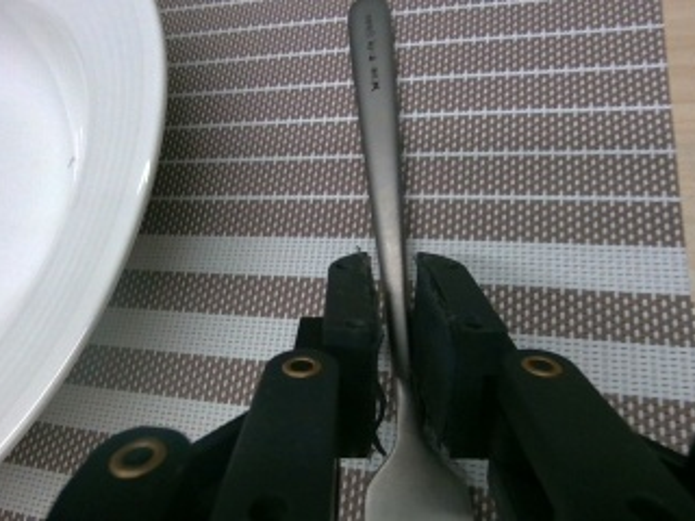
The picture puts point column 405, row 179 at a depth of 12.8 cm.
distance from the striped placemat located at column 546, row 131 to point column 172, row 83 is roughly 12.2 cm
The striped placemat located at column 546, row 131 lies at roughly 12.3 cm from the camera.
The distance of the metal utensil located at column 385, row 163 from point column 626, row 142 is about 6.1 cm.
The distance from the camera to the metal utensil located at column 385, row 163 is 12.8 cm.
In camera coordinates, point column 604, row 79 has a depth of 12.4 cm.
Point column 279, row 87 has a depth from the camera of 14.9 cm.
Point column 546, row 168 lies at roughly 12.0 cm from the camera.
